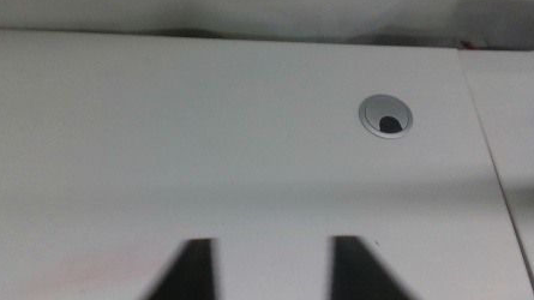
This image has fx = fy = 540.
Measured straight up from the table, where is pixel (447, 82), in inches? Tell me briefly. It's 0.0 inches up.
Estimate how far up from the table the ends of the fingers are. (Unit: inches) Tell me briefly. I'd estimate 13.0 inches.
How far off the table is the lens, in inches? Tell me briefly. It's 17.5 inches up.
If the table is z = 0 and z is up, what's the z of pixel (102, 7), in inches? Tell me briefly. Its height is 1.1 inches.
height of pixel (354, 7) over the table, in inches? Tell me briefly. Its height is 0.9 inches.
